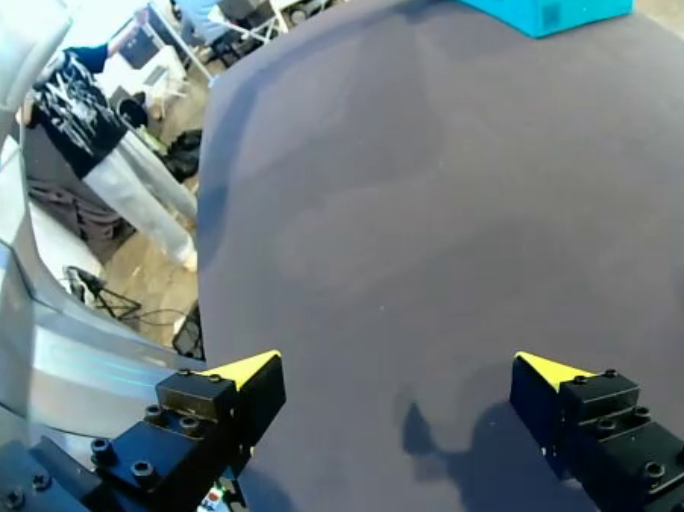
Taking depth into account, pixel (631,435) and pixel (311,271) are thirty-three centimetres apart.
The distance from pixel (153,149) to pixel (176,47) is two hundred thirty-eight centimetres.
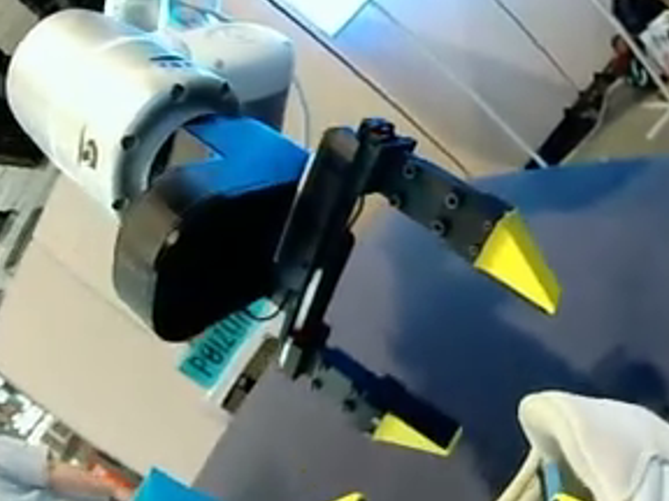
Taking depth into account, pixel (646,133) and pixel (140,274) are two hundred fifteen centimetres apart.
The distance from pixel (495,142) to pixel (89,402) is two hundred fifty-one centimetres.
